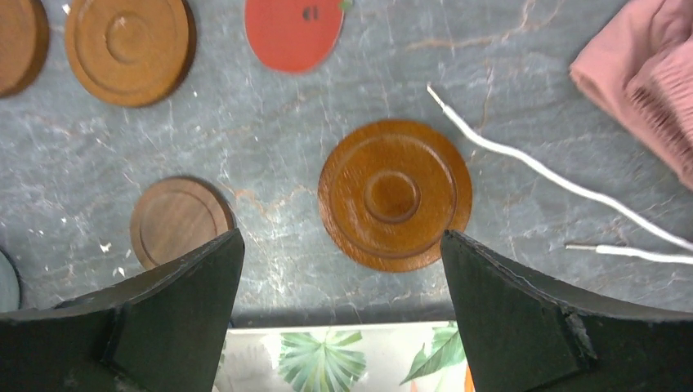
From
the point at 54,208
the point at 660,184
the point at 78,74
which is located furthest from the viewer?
the point at 54,208

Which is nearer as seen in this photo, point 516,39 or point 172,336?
point 172,336

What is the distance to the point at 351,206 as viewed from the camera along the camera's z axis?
0.259 meters

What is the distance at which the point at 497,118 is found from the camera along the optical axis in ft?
0.813

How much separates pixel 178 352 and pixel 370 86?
0.217 meters

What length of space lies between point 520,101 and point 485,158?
4.6 centimetres

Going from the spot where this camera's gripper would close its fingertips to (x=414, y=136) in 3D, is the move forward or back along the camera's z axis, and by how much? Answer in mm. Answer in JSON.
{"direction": "forward", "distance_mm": 98}

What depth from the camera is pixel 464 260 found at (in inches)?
4.82

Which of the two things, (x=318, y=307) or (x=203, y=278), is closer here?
(x=203, y=278)

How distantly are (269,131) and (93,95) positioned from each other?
159mm

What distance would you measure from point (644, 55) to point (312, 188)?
234 mm

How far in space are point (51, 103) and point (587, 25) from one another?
1.387 feet

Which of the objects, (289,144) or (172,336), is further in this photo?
(289,144)

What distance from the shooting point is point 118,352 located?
0.222ft

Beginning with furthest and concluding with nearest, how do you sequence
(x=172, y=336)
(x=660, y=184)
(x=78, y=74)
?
1. (x=78, y=74)
2. (x=660, y=184)
3. (x=172, y=336)

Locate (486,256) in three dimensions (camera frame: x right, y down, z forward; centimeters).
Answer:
(4.4, 1.8, 10.8)

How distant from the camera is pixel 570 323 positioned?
0.065 meters

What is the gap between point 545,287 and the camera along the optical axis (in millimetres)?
84

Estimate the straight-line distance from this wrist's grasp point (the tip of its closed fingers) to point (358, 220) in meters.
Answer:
0.110

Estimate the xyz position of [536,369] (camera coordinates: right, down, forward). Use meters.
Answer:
(0.042, 0.038, 0.077)

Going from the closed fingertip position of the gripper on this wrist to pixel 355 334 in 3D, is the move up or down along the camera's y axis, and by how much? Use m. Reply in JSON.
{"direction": "down", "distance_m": 0.088}

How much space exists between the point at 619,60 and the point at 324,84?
19.3 centimetres

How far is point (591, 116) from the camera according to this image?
0.782 ft

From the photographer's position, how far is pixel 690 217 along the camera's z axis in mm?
233

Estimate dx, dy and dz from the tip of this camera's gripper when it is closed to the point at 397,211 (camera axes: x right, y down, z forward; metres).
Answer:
(0.040, -0.006, 0.107)

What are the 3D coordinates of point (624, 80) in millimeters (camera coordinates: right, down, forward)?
(177, -74, 221)

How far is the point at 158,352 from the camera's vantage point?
82mm
